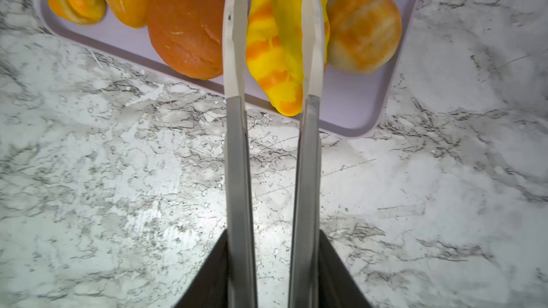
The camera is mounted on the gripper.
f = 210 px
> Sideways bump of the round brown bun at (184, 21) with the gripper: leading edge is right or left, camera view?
left
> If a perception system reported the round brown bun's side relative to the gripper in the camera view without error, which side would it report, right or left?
left
